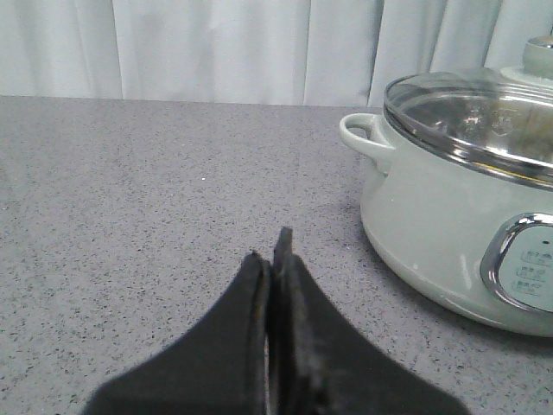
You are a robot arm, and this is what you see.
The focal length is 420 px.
**In this picture, how far from the camera is the spot at pixel column 532, row 71?**
12.4 inches

**In this picture, how far from the camera is the spot at pixel column 201, row 143?**
24.0 inches

**In this picture, how far from the camera is the spot at pixel column 120, row 354?**
11.7 inches

**In this picture, how far from the camera is the spot at pixel column 100, row 277?**
14.4 inches

**In this picture, how far from the camera is the spot at pixel column 380, row 277?**
14.8 inches

